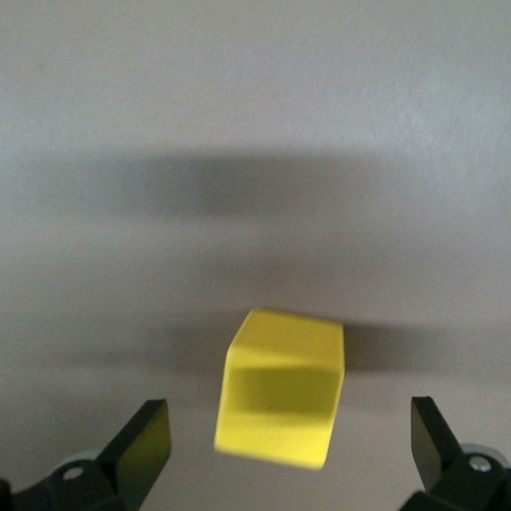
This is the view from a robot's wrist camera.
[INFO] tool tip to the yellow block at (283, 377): 1.6 cm
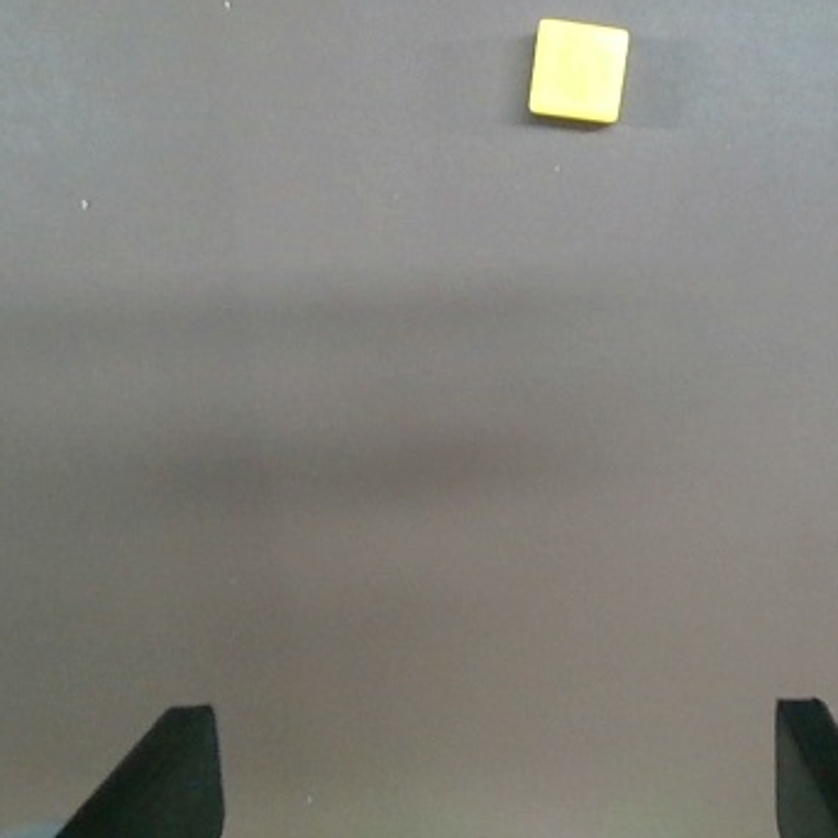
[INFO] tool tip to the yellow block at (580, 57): 42.6 cm
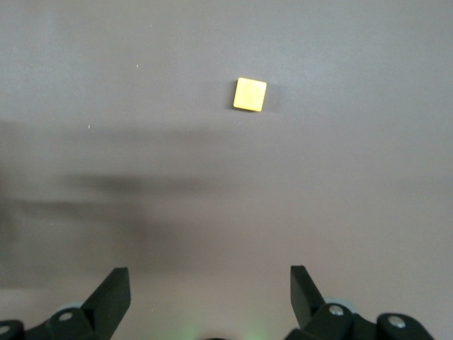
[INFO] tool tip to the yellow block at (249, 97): 36.7 cm
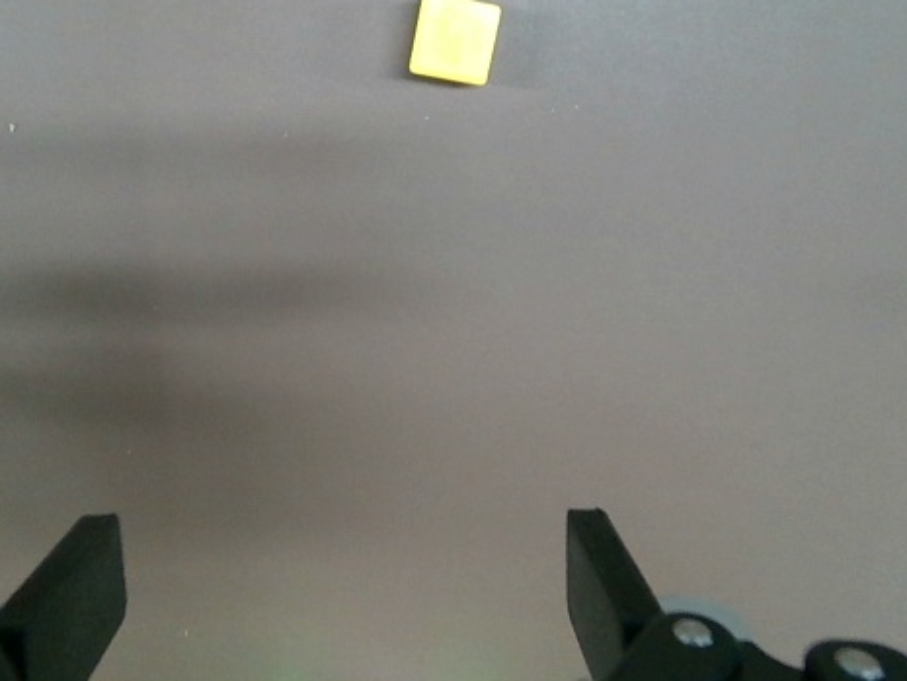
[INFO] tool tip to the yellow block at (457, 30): 37.0 cm
